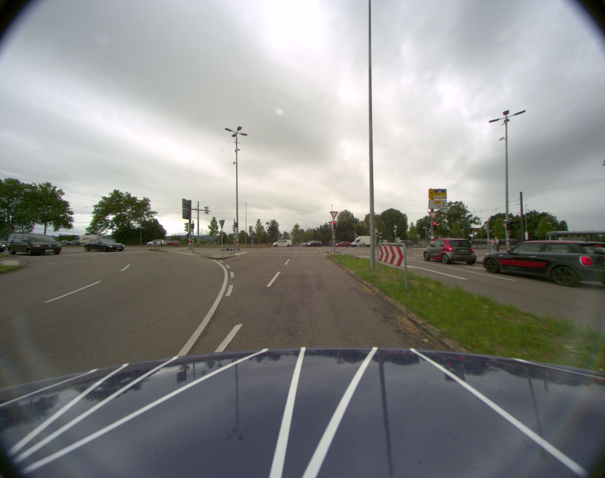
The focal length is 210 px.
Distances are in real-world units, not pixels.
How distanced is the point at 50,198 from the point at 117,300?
7724 centimetres

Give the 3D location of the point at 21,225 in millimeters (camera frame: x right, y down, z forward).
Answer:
(-72969, -4057, 54960)

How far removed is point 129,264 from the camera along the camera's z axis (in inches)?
566

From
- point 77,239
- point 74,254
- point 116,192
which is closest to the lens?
point 74,254

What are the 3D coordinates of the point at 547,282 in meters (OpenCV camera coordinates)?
(8.82, 1.49, 7.69)

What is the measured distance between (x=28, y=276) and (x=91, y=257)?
35.0ft

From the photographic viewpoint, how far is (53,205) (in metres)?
55.2

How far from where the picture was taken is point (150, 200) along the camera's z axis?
198ft

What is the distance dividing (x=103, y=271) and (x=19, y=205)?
2755 inches

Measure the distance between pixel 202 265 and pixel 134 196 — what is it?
59074mm

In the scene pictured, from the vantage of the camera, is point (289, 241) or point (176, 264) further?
point (289, 241)

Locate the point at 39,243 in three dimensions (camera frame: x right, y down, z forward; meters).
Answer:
(-24.00, 0.20, 19.28)

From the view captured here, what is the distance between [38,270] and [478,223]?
97443 millimetres

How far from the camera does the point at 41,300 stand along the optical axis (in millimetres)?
6432

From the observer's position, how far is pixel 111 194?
5497cm

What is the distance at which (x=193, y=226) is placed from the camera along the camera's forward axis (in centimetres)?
2261

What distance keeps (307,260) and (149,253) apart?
18.2m

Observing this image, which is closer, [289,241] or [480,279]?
[480,279]

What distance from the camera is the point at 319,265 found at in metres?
12.8

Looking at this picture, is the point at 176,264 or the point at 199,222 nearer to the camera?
the point at 176,264

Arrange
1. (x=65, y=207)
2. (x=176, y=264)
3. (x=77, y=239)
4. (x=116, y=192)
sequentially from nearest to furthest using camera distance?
(x=176, y=264) < (x=77, y=239) < (x=116, y=192) < (x=65, y=207)

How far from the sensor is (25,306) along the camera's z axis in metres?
5.84

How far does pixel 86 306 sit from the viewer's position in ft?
18.9
